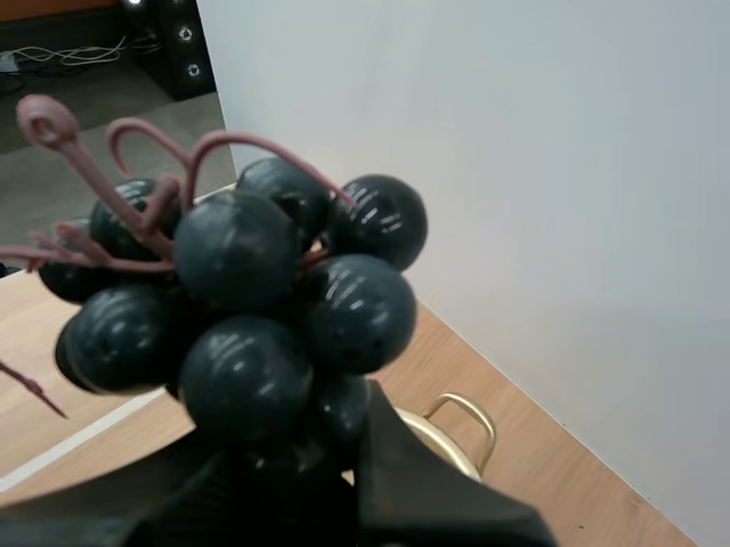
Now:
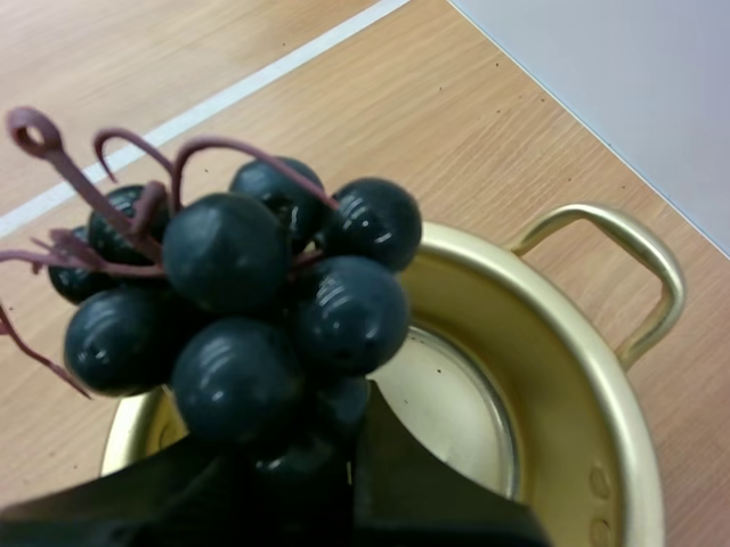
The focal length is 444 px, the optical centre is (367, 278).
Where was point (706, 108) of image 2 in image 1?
[515, 339]
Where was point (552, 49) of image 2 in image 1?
[443, 302]
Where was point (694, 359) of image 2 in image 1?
[536, 475]
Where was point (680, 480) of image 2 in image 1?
out of view
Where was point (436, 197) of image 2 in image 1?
[386, 386]
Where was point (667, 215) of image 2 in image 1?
[514, 392]
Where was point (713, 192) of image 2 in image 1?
[531, 378]
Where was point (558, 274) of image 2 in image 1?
[458, 429]
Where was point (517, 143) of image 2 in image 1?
[429, 352]
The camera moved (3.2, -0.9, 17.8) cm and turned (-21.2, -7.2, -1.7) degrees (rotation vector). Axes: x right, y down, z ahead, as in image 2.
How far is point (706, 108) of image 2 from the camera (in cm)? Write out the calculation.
Match in image 1: (515, 339)
Lens distortion: small
Corrected for the turn = (515, 339) rotated by (21.2, 7.2, 1.7) degrees = (584, 177)
Shift in x = 584 - 706 = -122 px
Pixels from centre = 584 - 367 = 217 px
Depth = (focal length · move right - pixels from centre · move ahead) / shift = (444 · 3.2 - 217 · 17.8) / (-122) = (1420.8 - 3862.6) / (-122) = -2441.8 / (-122) = 20.0 cm
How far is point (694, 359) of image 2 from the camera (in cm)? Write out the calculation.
Match in image 1: (536, 475)
Lens distortion: small
Corrected for the turn = (536, 475) rotated by (21.2, 7.2, 1.7) degrees = (581, 310)
Shift in x = 581 - 694 = -113 px
Pixels from centre = 581 - 367 = 214 px
Depth = (focal length · move right - pixels from centre · move ahead) / shift = (444 · 3.2 - 214 · 17.8) / (-113) = (1420.8 - 3809.2) / (-113) = -2388.4 / (-113) = 21.1 cm
